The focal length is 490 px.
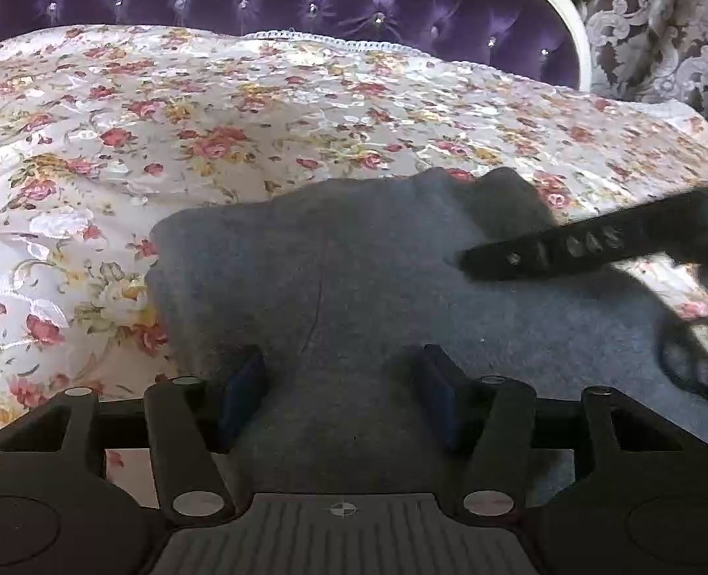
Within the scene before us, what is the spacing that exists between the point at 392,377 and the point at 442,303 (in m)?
0.044

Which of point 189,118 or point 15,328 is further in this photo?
point 189,118

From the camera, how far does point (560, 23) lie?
670mm

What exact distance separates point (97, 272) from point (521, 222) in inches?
8.08

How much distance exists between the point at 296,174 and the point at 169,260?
139mm

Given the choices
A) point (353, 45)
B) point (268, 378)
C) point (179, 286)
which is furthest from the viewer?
point (353, 45)

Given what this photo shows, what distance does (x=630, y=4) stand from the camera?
65.1 cm

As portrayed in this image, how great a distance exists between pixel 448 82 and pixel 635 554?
0.577 metres

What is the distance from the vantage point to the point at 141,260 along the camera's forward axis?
0.681ft

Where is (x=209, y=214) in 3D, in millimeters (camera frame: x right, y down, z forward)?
(-62, -31, 202)

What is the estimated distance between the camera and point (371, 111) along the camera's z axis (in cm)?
40.6

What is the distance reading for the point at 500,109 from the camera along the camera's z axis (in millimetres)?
502

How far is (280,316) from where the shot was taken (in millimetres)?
165

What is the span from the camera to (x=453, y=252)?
0.208 metres

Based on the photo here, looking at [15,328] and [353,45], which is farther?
[353,45]

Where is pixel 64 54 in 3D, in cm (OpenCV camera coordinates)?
(-33.1, -26.0, 44.0)

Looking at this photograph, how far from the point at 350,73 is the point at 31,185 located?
0.368 metres

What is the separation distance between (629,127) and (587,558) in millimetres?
696

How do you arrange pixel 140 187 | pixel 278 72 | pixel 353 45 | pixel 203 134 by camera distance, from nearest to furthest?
1. pixel 140 187
2. pixel 203 134
3. pixel 278 72
4. pixel 353 45

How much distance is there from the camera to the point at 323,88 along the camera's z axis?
439 millimetres

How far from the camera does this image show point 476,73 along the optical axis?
1.914 ft

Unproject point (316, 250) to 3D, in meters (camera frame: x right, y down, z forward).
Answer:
(-0.015, -0.015, 0.196)

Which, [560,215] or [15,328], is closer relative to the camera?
[15,328]
